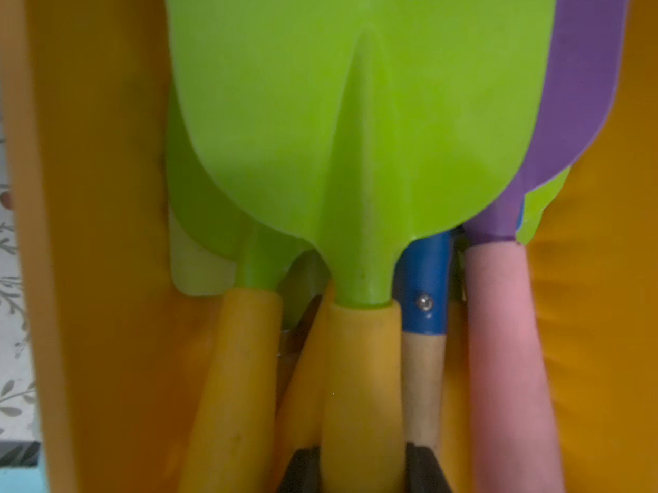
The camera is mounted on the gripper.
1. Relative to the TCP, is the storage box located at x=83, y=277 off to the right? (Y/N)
N
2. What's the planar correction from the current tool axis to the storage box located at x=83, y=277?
left by 6.0 centimeters / up by 5.1 centimeters
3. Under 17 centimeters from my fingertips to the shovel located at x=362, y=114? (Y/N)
Y
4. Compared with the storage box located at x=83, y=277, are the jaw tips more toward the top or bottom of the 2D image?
bottom
